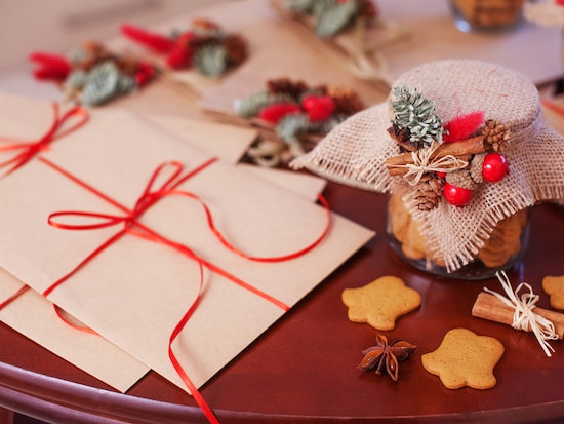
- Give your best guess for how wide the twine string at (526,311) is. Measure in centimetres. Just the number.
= 2.1
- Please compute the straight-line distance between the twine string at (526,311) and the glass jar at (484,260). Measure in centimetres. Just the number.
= 4.9
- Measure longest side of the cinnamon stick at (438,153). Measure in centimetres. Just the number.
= 5.8
